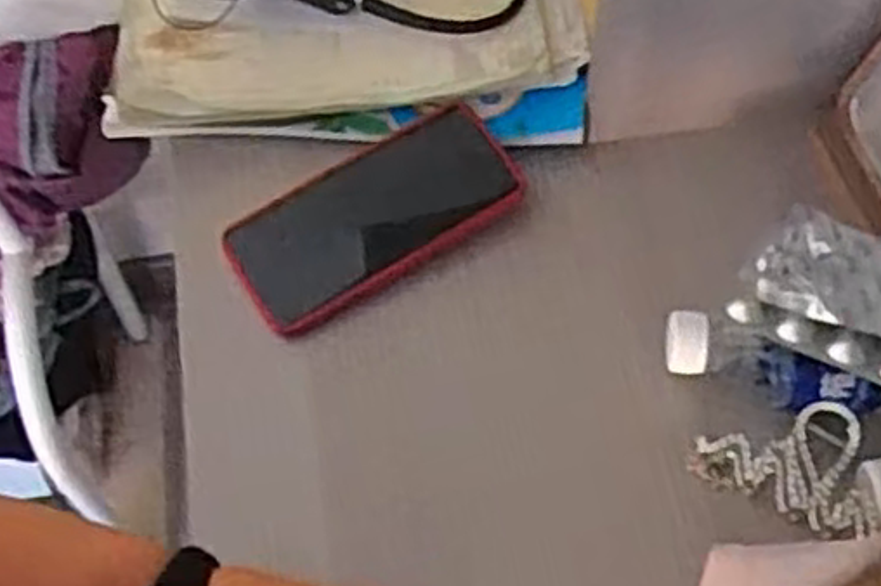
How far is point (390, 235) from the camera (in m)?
0.650
